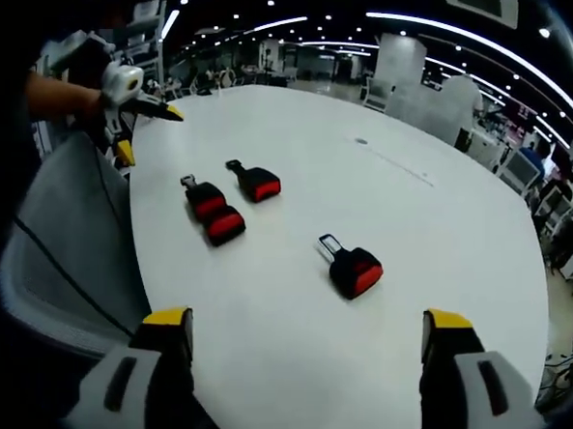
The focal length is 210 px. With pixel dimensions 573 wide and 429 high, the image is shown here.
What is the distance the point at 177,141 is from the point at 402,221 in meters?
0.628

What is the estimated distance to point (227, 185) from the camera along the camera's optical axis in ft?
1.174

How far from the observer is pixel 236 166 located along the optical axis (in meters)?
0.398

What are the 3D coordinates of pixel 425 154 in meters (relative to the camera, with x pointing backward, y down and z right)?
(-0.561, -0.214, 0.471)

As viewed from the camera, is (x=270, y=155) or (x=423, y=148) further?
(x=423, y=148)

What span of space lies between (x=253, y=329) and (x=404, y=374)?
0.165 m

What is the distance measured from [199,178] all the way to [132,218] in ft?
0.505

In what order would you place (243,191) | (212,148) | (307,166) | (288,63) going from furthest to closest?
(288,63), (212,148), (307,166), (243,191)

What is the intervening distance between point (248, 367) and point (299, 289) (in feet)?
0.334

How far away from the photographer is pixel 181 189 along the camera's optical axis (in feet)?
1.141

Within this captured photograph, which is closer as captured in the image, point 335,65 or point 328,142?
point 328,142

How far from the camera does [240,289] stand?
0.695 feet

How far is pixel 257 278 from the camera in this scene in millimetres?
223

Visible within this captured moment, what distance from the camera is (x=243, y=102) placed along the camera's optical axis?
36.31 inches

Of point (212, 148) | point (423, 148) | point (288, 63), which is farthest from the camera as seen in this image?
point (288, 63)

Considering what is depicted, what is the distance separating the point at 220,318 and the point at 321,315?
10.5 cm

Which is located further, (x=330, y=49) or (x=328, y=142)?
(x=330, y=49)

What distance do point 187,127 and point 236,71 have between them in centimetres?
484.1

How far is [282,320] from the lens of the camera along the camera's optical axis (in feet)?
0.615

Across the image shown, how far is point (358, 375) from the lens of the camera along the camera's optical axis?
0.140 m

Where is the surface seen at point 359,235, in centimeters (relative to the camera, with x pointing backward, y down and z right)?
(-27.8, 2.9, 10.4)

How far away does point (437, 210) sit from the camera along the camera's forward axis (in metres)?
0.332

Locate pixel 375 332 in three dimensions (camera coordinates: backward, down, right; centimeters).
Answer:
(-17.3, 12.4, 9.2)
